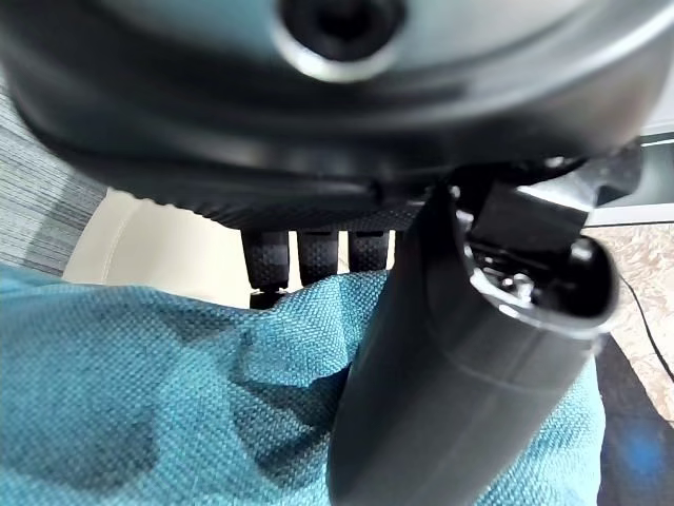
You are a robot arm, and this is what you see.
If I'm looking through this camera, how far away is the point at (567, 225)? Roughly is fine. about 3 inches
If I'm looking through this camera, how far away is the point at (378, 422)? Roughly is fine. about 3 inches
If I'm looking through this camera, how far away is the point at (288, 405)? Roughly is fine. about 4 inches
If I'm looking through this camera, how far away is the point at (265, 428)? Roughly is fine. about 4 inches
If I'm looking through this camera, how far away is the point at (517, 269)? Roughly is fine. about 3 inches
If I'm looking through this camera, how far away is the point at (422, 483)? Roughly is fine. about 3 inches
